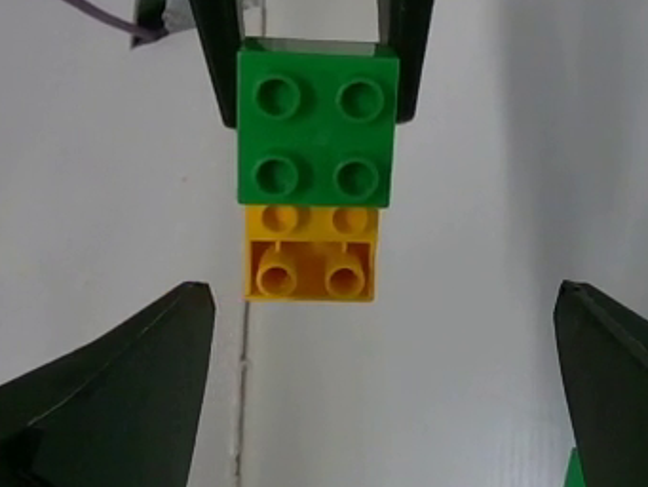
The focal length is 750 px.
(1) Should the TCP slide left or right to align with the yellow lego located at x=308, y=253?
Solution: left
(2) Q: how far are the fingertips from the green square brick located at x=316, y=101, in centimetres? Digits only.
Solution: 4.2
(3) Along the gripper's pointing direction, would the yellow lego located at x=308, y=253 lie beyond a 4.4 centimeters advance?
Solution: no
